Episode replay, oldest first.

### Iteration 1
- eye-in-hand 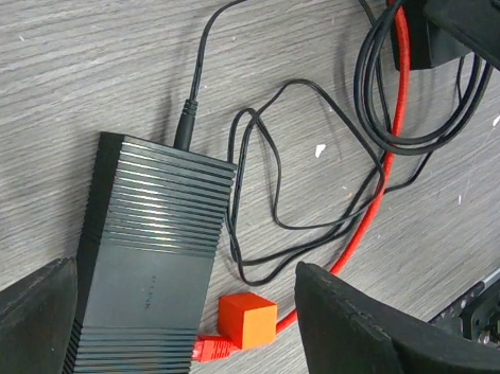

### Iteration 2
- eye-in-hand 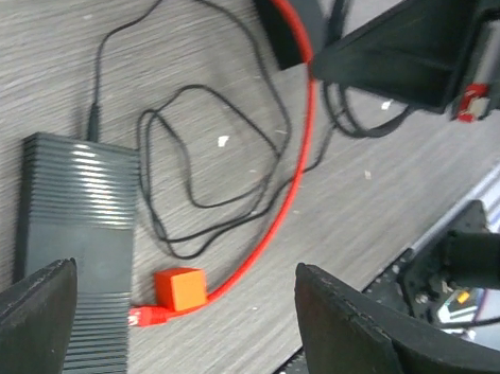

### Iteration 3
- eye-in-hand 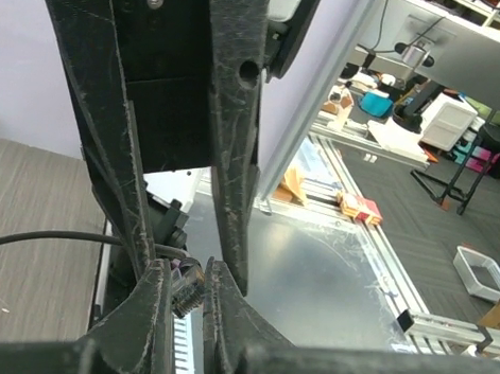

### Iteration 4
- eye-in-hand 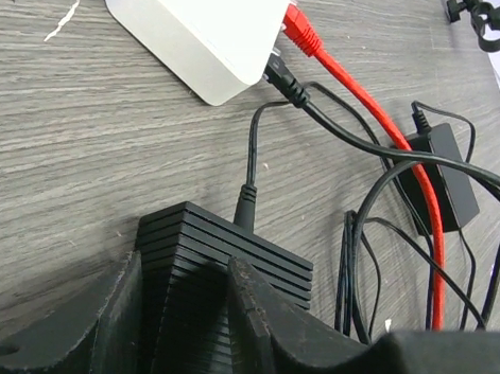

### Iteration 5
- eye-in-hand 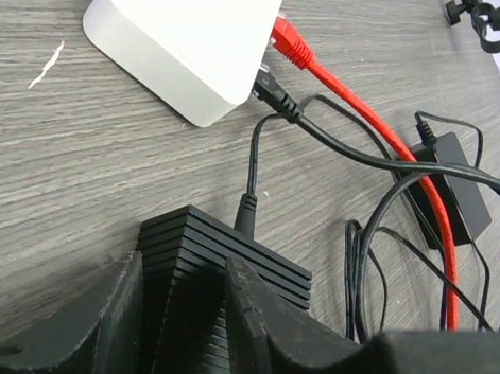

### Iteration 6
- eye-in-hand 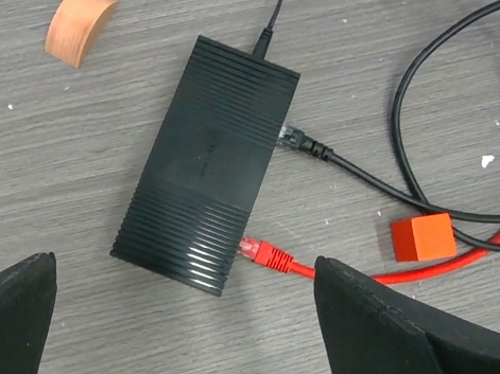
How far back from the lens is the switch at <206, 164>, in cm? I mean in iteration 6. It's 25.8 cm away.
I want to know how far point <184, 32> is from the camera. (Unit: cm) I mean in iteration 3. Around 17.1 cm.
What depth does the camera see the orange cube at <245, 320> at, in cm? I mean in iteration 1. Roughly 25.7 cm.
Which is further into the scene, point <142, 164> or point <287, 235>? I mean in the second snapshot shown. I'd go with point <287, 235>.
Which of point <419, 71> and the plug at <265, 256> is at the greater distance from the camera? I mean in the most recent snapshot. Point <419, 71> is the farther one.
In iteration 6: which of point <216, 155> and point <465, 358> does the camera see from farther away Point <216, 155> is farther.
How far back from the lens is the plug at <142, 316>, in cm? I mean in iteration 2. Around 28.3 cm.
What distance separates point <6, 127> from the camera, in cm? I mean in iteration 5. 13.8 cm or so.
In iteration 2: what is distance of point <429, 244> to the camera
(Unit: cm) Somewhere near 54.1 cm.
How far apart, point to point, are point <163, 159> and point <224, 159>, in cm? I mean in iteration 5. Close to 3.6 cm.
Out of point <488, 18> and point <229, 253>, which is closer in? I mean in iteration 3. Point <229, 253> is nearer the lens.
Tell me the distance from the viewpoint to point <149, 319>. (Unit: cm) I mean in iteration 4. About 13.0 cm from the camera.
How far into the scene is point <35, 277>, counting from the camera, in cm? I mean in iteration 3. Looks like 54.6 cm.
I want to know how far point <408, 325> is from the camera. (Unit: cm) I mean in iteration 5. Close to 28.6 cm.
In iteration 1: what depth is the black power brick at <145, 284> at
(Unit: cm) Around 21.3 cm.
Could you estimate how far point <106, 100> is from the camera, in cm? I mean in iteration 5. About 17.0 cm.
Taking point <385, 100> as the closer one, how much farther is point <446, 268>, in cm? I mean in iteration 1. Roughly 8.5 cm.
